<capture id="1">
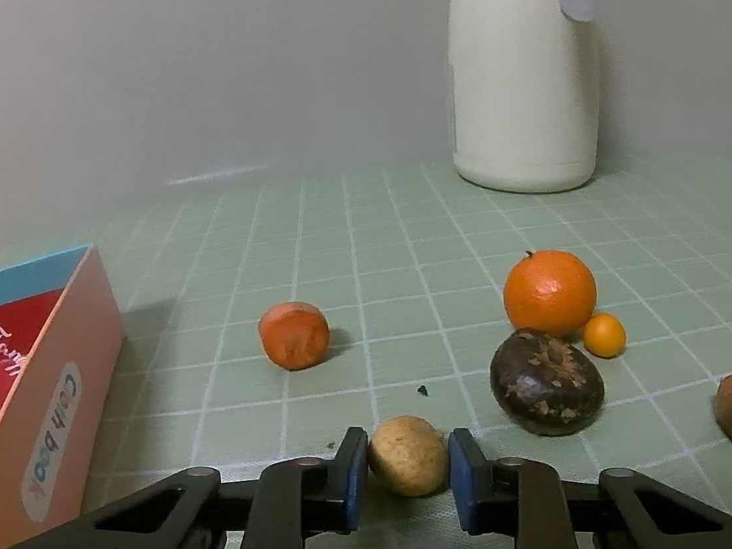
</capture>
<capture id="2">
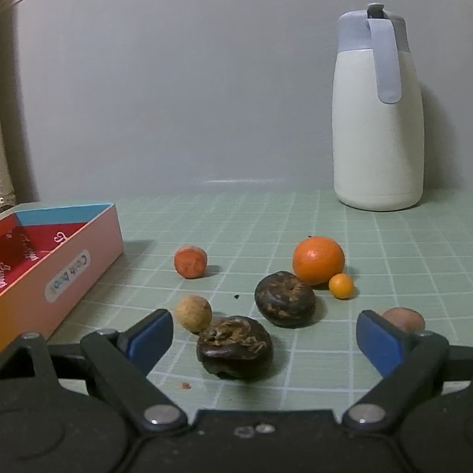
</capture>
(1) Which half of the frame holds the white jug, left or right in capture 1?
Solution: right
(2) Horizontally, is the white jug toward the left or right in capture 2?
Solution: right
